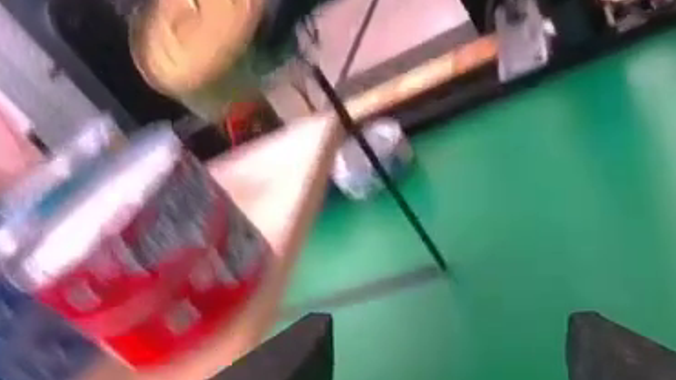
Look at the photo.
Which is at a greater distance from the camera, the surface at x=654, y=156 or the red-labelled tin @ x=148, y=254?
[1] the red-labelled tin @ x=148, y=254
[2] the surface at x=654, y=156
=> 2
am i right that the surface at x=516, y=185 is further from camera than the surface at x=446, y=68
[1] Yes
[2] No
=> 2
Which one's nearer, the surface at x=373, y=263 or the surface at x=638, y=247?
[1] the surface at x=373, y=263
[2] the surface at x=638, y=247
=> 2
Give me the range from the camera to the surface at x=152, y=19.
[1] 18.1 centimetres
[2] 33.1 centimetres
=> 2
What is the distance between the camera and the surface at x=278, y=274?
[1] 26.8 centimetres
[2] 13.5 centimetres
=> 1
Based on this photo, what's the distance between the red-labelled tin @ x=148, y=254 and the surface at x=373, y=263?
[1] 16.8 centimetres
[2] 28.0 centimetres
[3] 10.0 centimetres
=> 2
